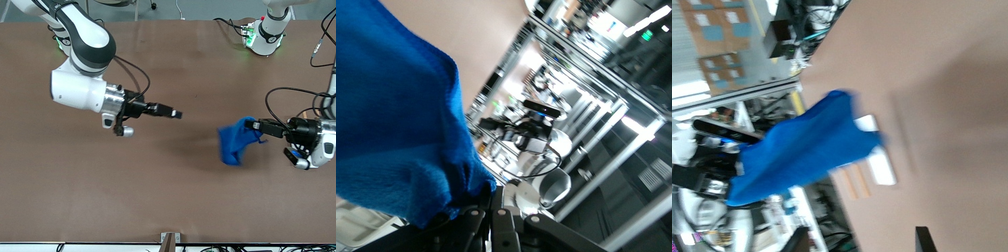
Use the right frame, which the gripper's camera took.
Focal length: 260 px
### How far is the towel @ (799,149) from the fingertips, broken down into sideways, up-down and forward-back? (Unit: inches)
Left: 2.8 in, up: 1.6 in, forward: 4.5 in

